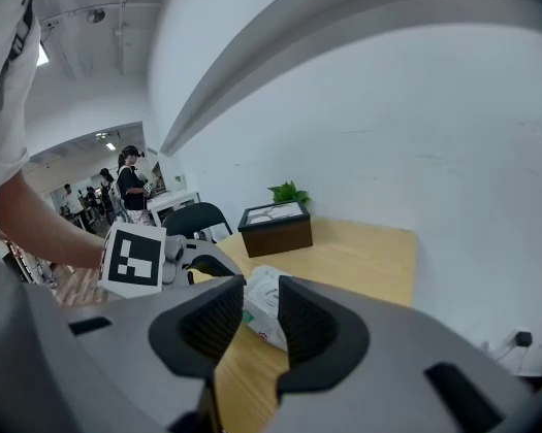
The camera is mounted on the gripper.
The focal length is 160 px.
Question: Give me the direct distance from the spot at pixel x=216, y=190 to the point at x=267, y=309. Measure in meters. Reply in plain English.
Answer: The distance of the spot at pixel x=216, y=190 from the point at x=267, y=309 is about 1.224 m.

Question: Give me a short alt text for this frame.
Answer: Gripper view of a wooden table

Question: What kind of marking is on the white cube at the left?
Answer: It has a black-and-white square fiducial marker on it.

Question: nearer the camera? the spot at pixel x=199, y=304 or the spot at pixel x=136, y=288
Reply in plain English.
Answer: Depth-wise, of the spot at pixel x=199, y=304 and the spot at pixel x=136, y=288, the nearer is the spot at pixel x=199, y=304.

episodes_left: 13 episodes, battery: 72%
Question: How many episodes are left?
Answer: 13 episodes

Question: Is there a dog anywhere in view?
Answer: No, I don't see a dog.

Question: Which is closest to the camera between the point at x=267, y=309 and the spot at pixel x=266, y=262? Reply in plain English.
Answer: For the point at x=267, y=309 versus the spot at pixel x=266, y=262, closer to the camera is the point at x=267, y=309.

